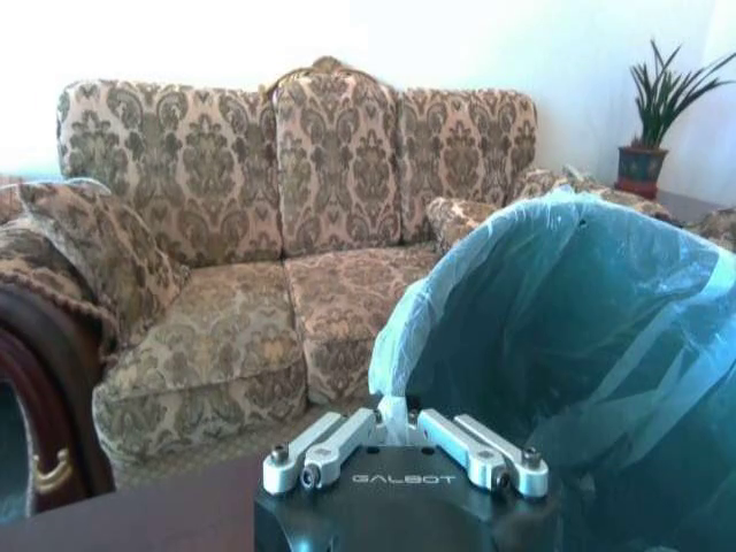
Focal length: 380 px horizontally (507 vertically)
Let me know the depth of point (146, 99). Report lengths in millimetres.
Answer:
1367 mm
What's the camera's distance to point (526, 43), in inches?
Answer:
82.2 in
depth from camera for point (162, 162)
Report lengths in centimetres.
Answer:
139.5 cm
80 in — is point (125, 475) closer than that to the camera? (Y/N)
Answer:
Y
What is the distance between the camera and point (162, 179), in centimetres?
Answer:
139.9 cm
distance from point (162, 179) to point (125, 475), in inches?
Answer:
31.5 in
